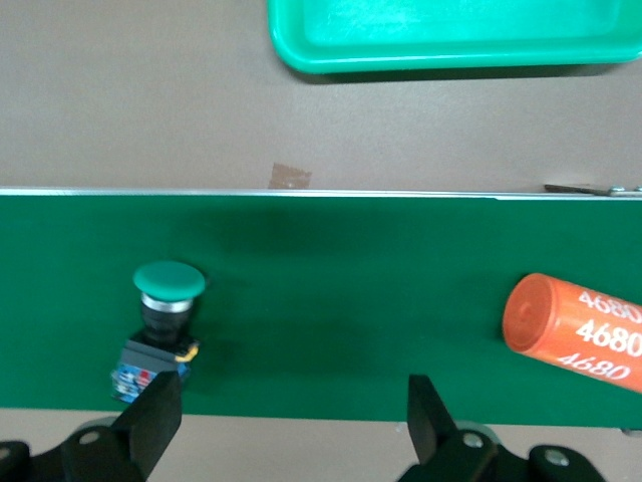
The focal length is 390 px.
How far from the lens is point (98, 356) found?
0.253m

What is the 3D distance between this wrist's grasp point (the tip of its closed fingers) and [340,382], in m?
0.093

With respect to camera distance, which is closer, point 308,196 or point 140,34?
point 308,196

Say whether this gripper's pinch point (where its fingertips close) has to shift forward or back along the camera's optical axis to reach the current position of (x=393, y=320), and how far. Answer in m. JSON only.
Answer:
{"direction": "forward", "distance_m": 0.075}

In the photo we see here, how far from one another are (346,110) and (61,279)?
8.64 inches

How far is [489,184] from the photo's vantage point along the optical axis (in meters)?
0.287

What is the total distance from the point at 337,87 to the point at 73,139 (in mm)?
204

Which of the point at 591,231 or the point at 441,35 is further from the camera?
the point at 441,35

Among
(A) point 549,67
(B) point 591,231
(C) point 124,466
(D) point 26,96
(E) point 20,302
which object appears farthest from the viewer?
(D) point 26,96

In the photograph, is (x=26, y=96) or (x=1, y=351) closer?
(x=1, y=351)

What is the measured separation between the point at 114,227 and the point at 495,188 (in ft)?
0.857

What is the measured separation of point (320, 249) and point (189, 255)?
0.080 metres

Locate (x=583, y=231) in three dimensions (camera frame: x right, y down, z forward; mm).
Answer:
(151, -7, 223)

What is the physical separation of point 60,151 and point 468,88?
309mm

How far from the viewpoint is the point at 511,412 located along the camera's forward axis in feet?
0.815

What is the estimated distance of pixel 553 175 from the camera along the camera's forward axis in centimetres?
28.4

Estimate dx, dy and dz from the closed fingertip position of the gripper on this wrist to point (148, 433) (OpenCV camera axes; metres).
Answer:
(-0.045, 0.001, -0.042)

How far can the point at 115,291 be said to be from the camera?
0.794ft

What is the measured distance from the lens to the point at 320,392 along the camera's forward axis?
251 millimetres

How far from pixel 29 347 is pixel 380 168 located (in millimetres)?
269

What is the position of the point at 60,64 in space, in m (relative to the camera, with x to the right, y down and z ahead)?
(-0.193, -0.130, 0.282)

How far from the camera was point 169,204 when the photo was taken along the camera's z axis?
22.8 centimetres

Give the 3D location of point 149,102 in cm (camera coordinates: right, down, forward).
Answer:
(-12.8, -10.3, 28.5)

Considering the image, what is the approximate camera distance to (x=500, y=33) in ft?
0.861

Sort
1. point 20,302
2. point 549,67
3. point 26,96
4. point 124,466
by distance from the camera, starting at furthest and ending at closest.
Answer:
point 26,96 → point 549,67 → point 20,302 → point 124,466

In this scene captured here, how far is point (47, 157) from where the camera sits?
0.297 m

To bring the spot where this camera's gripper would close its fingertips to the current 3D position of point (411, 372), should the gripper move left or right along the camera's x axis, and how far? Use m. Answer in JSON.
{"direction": "right", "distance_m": 0.067}
